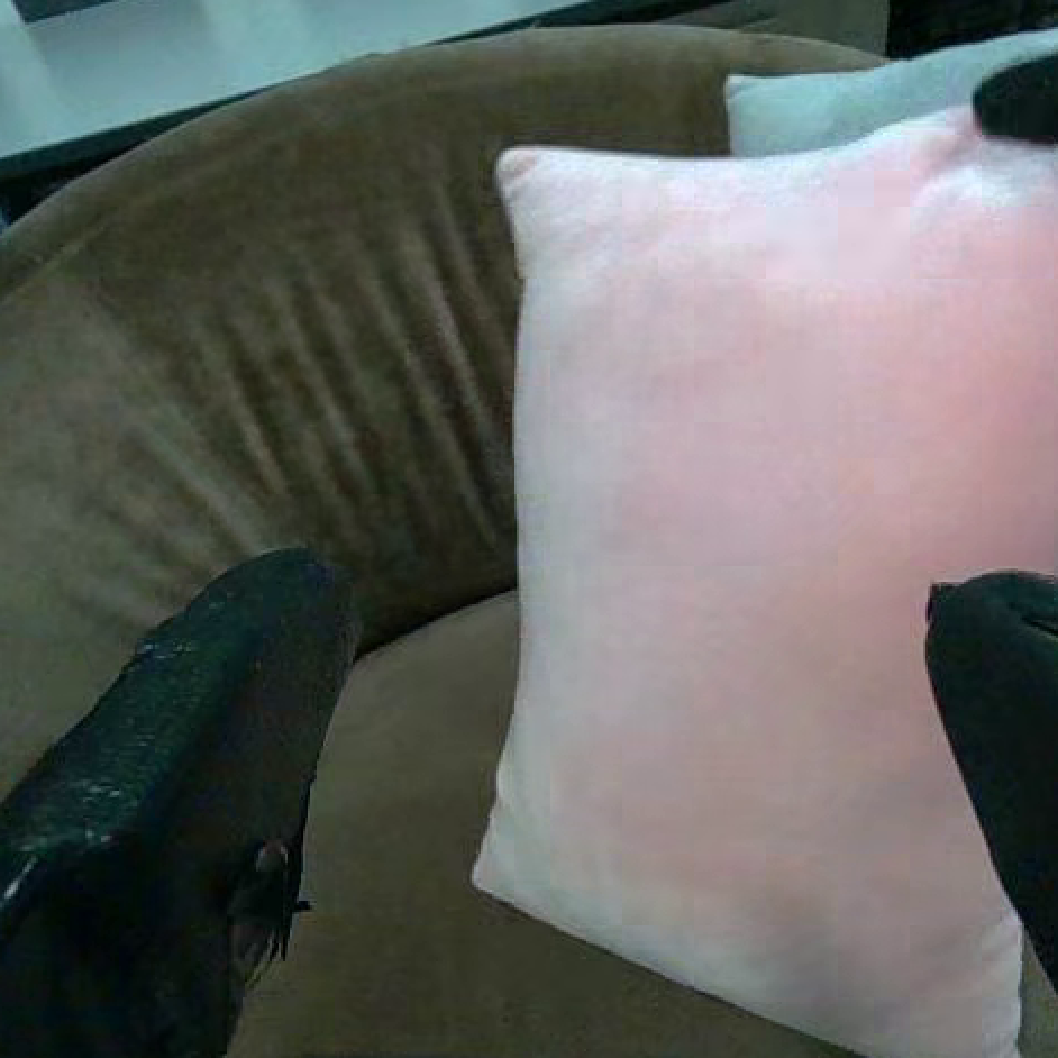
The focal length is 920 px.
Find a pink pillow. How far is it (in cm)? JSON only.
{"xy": [821, 555], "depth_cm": 30.9}
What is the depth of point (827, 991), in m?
0.371
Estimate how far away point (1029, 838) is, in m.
0.081
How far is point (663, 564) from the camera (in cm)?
36.2
